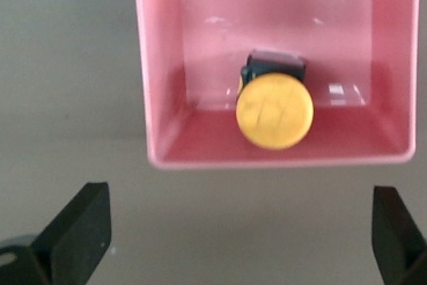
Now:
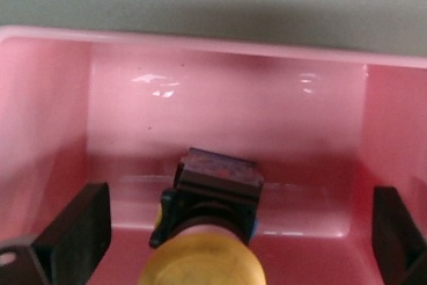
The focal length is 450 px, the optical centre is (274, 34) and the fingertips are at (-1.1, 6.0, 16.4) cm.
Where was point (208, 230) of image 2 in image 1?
[274, 75]
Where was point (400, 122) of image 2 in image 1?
[390, 10]
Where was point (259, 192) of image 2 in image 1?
[303, 66]
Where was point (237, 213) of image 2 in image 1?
[291, 72]
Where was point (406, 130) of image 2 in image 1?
[394, 14]
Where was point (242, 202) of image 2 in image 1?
[293, 71]
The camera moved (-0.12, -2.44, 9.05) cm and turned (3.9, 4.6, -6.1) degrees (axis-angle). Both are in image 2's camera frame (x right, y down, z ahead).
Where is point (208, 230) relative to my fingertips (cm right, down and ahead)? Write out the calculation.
In image 1: (274, 75)
Lens distortion: small
Without the rotation = (274, 75) rotated by (-3.9, -4.6, 6.1) degrees = (232, 104)
Disparity in y = 104 - 230 = -126 px
Pixels from centre = 104 - 34 = 70 px
Depth = (focal length · move down - pixels from centre · move ahead) / disparity = (450 · (-2.44) - 70 · 9.05) / (-126) = (-1098 - 633.5) / (-126) = -1731.5 / (-126) = 13.7 cm
Right of the camera = (x - centre x) · depth / focal length = (208 - 274) · 13.7 / 450 = -2.0 cm
Down from the camera = (y - centre y) · depth / focal length = (230 - 34) · 13.7 / 450 = 6.0 cm
From the fingertips = (right, down, depth) - fingertips = (-2.0, 6.0, 13.7) - (-1.1, 6.0, 16.4) = (-0.9, 0.0, -2.7) cm
Would the fingertips close on that exact spot? maybe
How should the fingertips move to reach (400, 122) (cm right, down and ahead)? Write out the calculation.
In image 1: (390, 10)
Lens distortion: small
Without the rotation = (390, 10) rotated by (-3.9, -4.6, 6.1) degrees = (352, 51)
Disparity in y = 51 - 122 = -71 px
Pixels from centre = 51 - 34 = 17 px
Depth = (focal length · move down - pixels from centre · move ahead) / disparity = (450 · (-2.44) - 17 · 9.05) / (-71) = (-1098 - 153.85) / (-71) = -1251.85 / (-71) = 17.6 cm
Right of the camera = (x - centre x) · depth / focal length = (400 - 274) · 17.6 / 450 = 4.9 cm
Down from the camera = (y - centre y) · depth / focal length = (122 - 34) · 17.6 / 450 = 3.4 cm
From the fingertips = (right, down, depth) - fingertips = (4.9, 3.4, 17.6) - (-1.1, 6.0, 16.4) = (6.0, -2.6, 1.2) cm
Would the fingertips close on that exact spot? no
